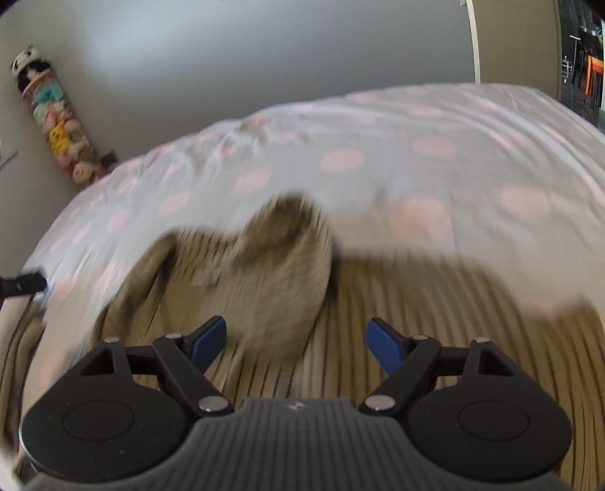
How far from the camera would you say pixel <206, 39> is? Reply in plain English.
I'd say 41.3 inches.
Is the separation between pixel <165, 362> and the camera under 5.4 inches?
Yes.
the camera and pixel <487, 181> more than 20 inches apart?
No.
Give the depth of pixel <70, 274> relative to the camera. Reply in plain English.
Maybe 16.5 inches.
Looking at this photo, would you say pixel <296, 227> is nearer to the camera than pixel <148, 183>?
Yes.
